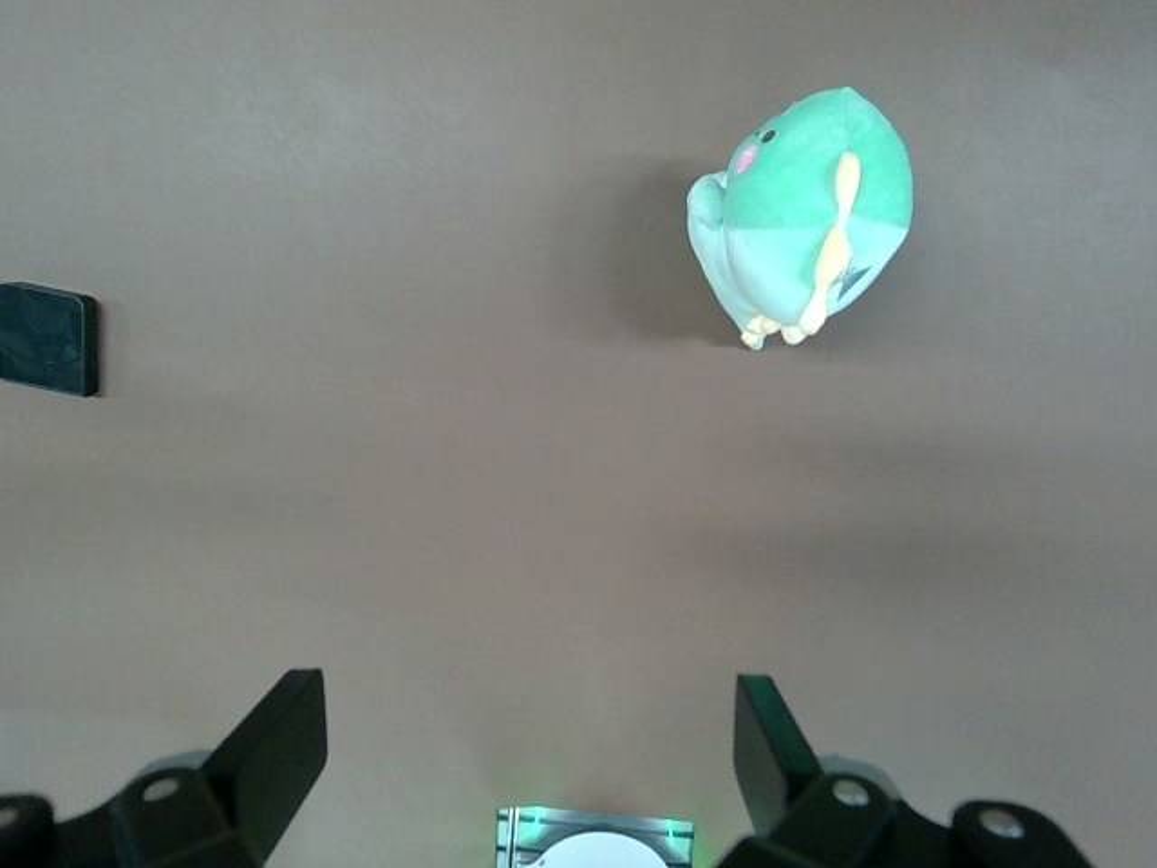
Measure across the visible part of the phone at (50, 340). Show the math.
Actual size ~ 8.4 cm
Edges: (50, 288), (50, 389)
Size in pixels = 389 - 288 = 101 px
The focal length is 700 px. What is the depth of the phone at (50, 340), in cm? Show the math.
Depth = focal length * actual size / size in pixels = 700 * 8.4 / 101 = 58.2 cm
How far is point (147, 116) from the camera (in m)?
0.54
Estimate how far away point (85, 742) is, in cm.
68.3
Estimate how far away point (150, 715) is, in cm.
67.2
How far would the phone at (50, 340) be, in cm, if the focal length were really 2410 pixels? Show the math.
Depth = focal length * actual size / size in pixels = 2410 * 8.4 / 101 = 200.4 cm
